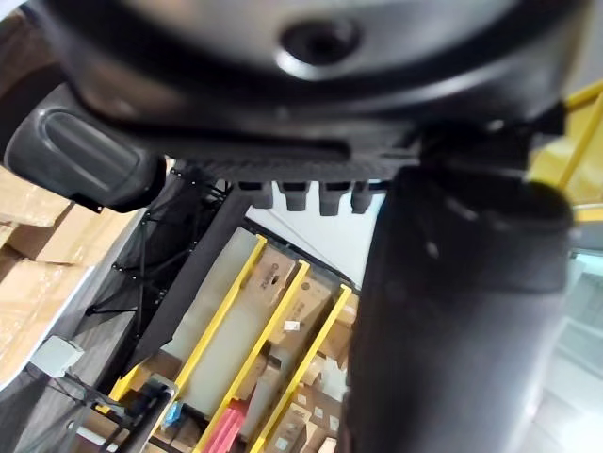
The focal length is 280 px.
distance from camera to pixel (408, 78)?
1.7in.
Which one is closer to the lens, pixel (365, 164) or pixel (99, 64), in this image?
Pixel (99, 64).
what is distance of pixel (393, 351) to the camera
1.8in.
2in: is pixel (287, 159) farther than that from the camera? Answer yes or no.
Yes.
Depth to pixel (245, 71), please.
1.7in.
